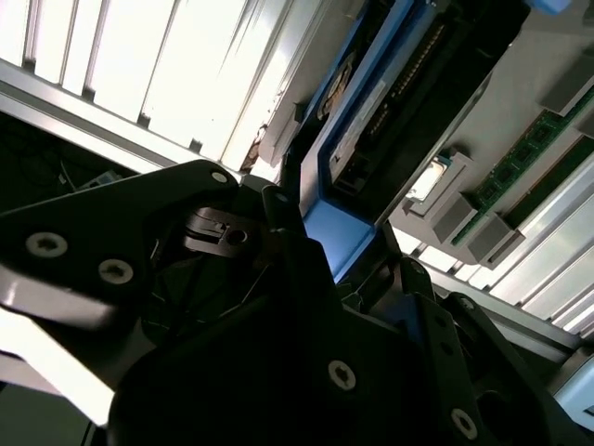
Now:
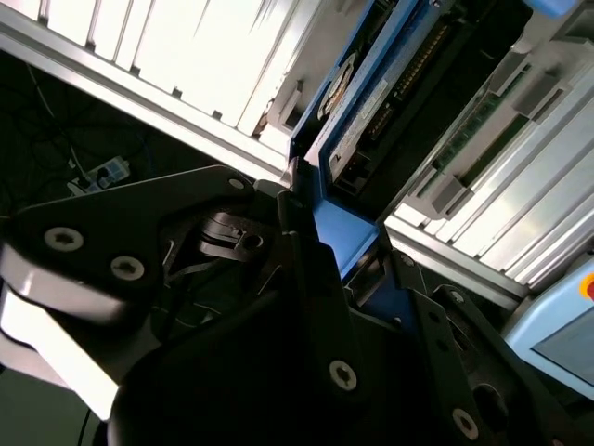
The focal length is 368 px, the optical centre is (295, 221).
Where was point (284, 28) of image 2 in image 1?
[276, 35]
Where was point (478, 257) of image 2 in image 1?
[520, 305]
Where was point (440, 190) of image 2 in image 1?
[479, 232]
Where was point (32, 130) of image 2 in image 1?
[20, 145]
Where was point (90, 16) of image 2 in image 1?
[23, 26]
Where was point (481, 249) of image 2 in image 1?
[524, 296]
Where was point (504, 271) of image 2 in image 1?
[551, 320]
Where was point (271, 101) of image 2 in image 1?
[263, 128]
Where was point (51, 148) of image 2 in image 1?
[40, 163]
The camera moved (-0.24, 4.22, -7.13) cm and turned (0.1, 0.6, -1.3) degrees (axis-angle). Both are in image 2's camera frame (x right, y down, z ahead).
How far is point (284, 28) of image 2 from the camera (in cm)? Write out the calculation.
Same point in image 1: (276, 35)
Lens distortion: small
With the camera's turn undone = (276, 35) rotated by (-0.1, -0.6, 1.3) degrees = (276, 35)
Shift in x = 276 − 284 = -8 px, too small to triangulate
Depth by eye ≈ 30.2 cm
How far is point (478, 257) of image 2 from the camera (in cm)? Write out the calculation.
Same point in image 1: (520, 305)
Lens distortion: small
With the camera's turn undone = (520, 305) rotated by (-0.1, -0.6, 1.3) degrees = (513, 310)
Shift in y = 310 − 257 = 53 px
Pixels from centre = 310 − 221 = 89 px
Depth = (focal length × move down − pixels from centre × move ahead) ÷ shift = (368 × 4.22 − 89 × (-7.13)) ÷ 53 = (1552.96 − (-634.57)) ÷ 53 = 2187.53 ÷ 53 = 41.3 cm
